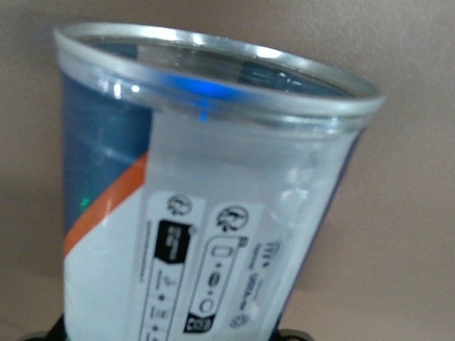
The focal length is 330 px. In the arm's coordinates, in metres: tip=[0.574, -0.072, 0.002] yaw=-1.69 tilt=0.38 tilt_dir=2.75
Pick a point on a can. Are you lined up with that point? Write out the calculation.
Can: at (208, 143)
Spot straight below the gripper: (169, 291)
Offset right in the image ≈ 0.020 m
Offset up in the image ≈ 0.101 m
Image right, in the arm's axes = (cos(yaw), sin(yaw)) = (cos(-1.69), sin(-1.69)) = (-0.119, -0.993)
Image up, in the arm's axes = (-sin(yaw), cos(yaw)) = (0.993, -0.119)
Move = offset right × image right + offset up × image up = 0.020 × (-0.119, -0.993) + 0.101 × (0.993, -0.119) = (0.098, -0.032) m
New position = tip + move = (0.574, -0.072) + (0.098, -0.032) = (0.672, -0.104) m
Length of the move = √(0.098² + (-0.032)²) = 0.103 m
Lined up (within 0.02 m)? 0.103 ≥ 0.02, so no
